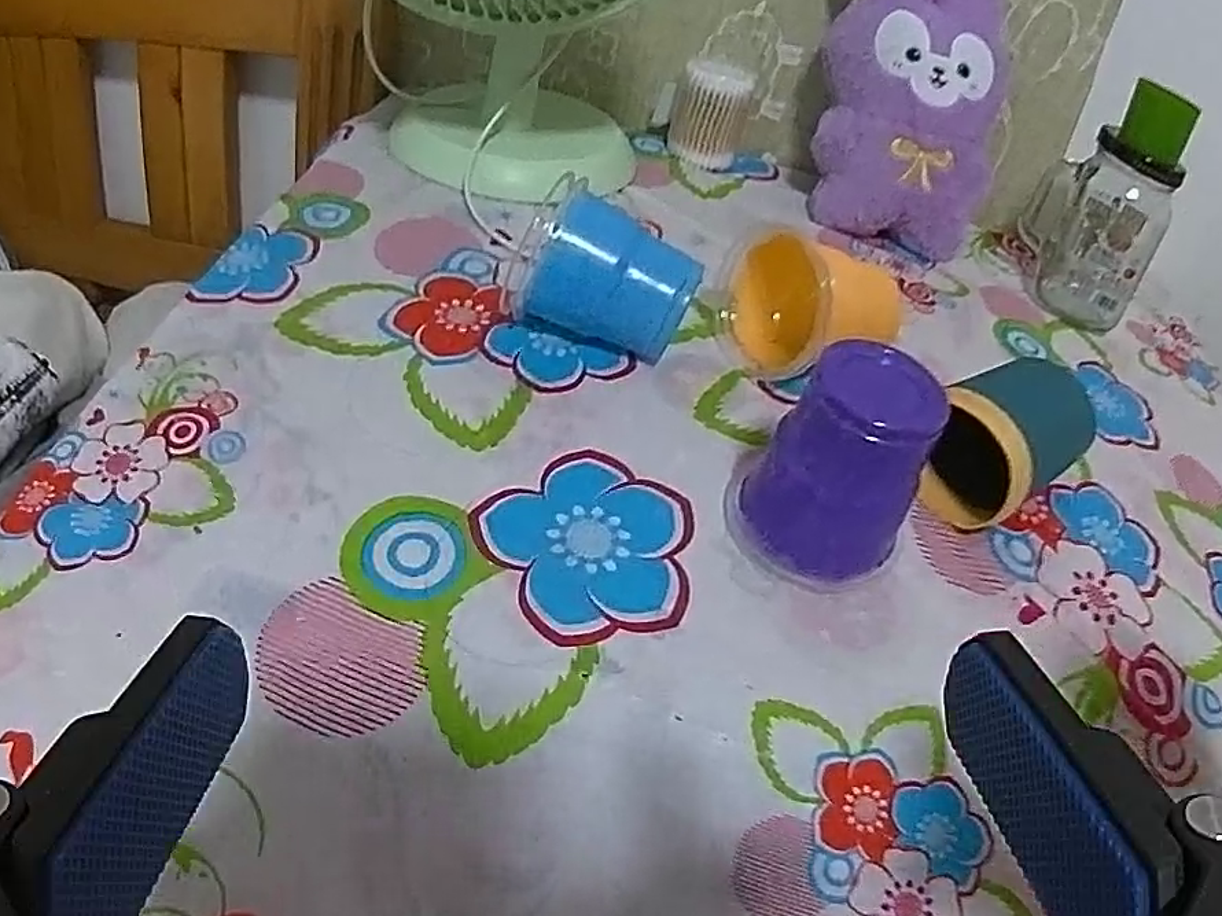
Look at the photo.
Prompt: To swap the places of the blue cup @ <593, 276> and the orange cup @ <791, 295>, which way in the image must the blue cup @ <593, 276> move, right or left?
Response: right

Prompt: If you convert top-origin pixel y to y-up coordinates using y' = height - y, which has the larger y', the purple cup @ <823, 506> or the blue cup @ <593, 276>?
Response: the blue cup

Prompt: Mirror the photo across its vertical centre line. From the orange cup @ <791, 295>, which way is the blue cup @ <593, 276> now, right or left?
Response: right

